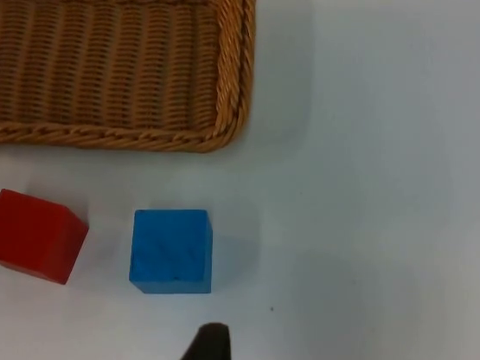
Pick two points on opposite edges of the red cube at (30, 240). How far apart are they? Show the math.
Real size ≈ 5.0 cm
Edges: (18, 270), (47, 200)
Apparent size = sqrt((47 - 18)^2 + (270 - 200)^2) = 76 px
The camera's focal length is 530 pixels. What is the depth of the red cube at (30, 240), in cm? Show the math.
Depth = focal length * real size / apparent size = 530 * 5.0 / 76 = 34.9 cm
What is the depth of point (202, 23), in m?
0.456
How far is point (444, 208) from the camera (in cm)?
40.7
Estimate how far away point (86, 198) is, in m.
0.416
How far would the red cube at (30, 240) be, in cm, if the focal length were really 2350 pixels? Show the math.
Depth = focal length * real size / apparent size = 2350 * 5.0 / 76 = 154.6 cm
